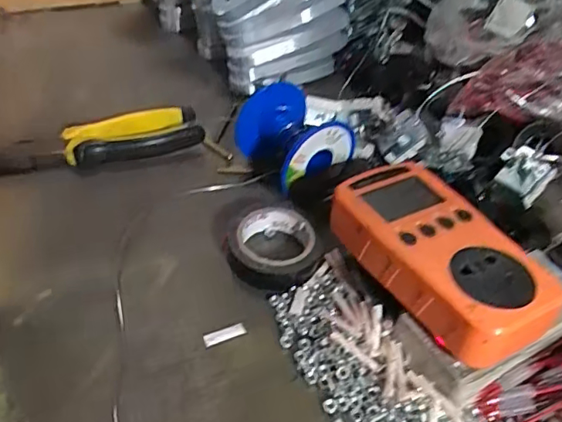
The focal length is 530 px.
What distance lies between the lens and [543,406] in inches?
10.78

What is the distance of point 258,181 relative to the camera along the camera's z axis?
1.341ft

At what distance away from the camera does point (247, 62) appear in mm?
501

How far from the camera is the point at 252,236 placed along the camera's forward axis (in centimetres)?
36.7

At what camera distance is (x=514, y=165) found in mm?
406

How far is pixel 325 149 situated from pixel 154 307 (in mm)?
157

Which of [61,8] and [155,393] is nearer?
[155,393]

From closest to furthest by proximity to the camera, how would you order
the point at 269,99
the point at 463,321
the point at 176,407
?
the point at 463,321, the point at 176,407, the point at 269,99

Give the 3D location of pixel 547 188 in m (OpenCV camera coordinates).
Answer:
(0.209, -0.017, 0.418)

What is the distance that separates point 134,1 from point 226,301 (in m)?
0.492

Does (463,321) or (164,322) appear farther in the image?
(164,322)

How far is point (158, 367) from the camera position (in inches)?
11.61

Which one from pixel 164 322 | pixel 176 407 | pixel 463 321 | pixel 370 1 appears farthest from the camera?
pixel 370 1

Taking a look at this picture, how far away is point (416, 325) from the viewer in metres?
0.284

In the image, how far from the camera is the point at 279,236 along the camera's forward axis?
0.375m

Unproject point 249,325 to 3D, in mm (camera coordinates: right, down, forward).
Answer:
(-19, 67, 315)

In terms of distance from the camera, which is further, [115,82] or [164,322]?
[115,82]

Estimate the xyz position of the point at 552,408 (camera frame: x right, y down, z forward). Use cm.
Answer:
(13.9, 10.1, 27.3)

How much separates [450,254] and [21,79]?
0.535 meters

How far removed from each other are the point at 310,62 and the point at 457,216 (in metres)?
0.267

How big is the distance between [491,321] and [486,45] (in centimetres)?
30.1

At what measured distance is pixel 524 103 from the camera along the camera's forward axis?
428mm

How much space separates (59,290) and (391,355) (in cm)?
20.0
